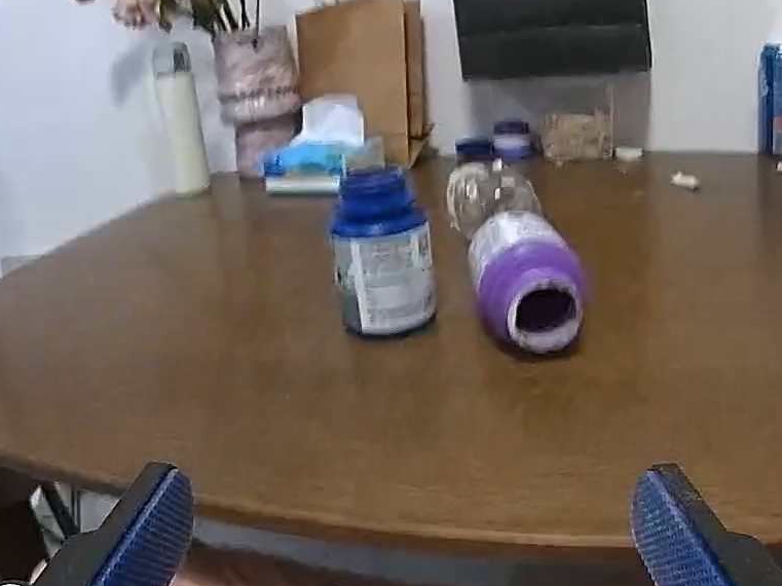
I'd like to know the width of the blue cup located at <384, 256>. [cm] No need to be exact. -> 6 centimetres
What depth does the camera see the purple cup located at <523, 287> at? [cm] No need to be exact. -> 34 centimetres
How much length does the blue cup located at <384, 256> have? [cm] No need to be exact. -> 10 centimetres
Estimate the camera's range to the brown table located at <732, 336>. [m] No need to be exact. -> 0.35 metres
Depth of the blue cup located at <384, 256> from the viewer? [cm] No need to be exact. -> 38 centimetres
